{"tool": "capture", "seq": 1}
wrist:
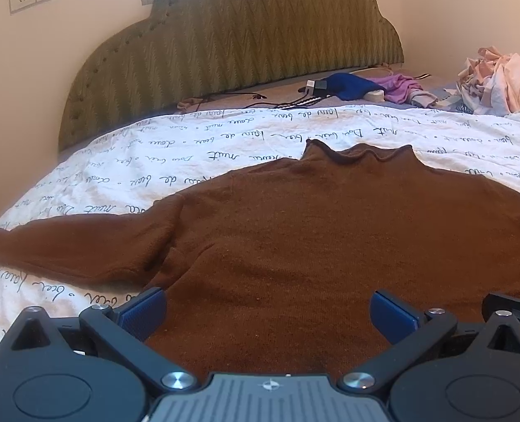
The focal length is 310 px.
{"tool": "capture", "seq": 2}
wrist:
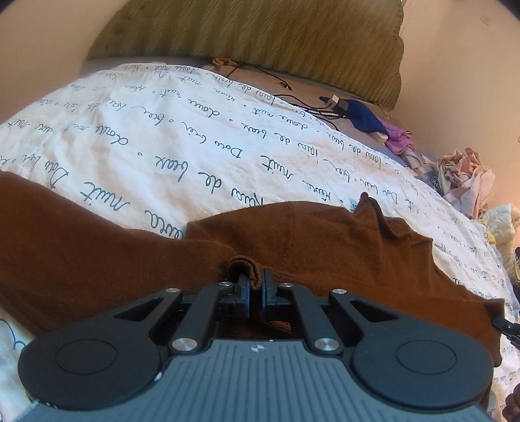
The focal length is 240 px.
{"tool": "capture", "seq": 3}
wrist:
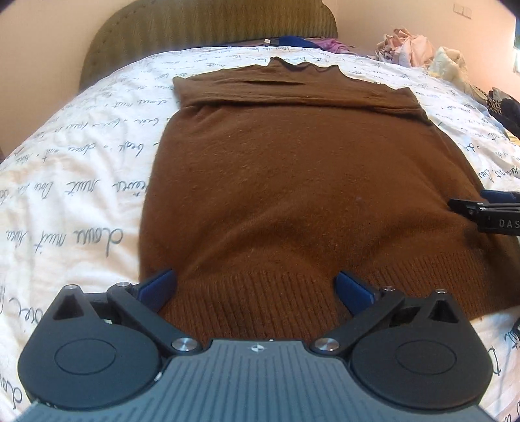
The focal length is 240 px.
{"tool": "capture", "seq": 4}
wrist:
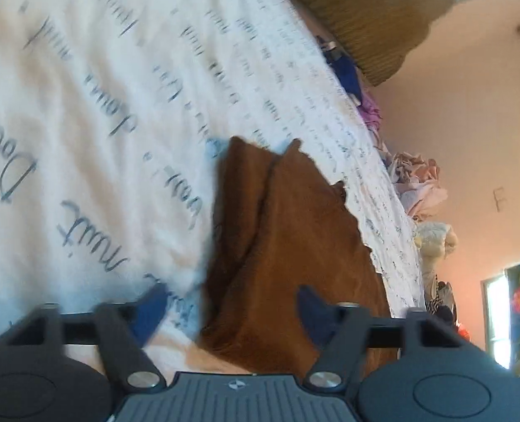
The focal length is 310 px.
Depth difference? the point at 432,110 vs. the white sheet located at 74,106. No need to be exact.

The additional distance from the camera to the point at 432,110, beyond the white sheet located at 74,106, is 1.89 m.

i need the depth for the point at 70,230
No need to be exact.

The camera sees the point at 70,230 at a depth of 0.13 m.

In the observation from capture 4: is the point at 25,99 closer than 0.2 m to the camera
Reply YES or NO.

YES

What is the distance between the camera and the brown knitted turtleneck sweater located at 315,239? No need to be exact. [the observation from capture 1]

The estimated depth of the brown knitted turtleneck sweater located at 315,239 from the camera is 0.29 m.

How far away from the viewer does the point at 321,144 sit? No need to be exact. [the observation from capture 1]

The point at 321,144 sits 0.43 m from the camera.

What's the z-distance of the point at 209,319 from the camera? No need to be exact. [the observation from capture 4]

The distance between the camera and the point at 209,319 comes out to 0.19 m.

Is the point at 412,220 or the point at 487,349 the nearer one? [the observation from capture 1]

Between the point at 487,349 and the point at 412,220, the nearer to the camera turns out to be the point at 487,349.

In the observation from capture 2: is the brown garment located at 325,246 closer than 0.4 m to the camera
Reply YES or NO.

YES

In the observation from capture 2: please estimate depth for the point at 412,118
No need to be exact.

The point at 412,118 has a depth from the camera of 1.65 m.

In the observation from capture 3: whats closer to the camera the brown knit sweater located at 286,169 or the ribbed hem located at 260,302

Between the brown knit sweater located at 286,169 and the ribbed hem located at 260,302, the one closer to the camera is the ribbed hem.

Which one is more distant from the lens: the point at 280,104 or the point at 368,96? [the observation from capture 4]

Given the point at 280,104 and the point at 368,96, the farther one from the lens is the point at 368,96.

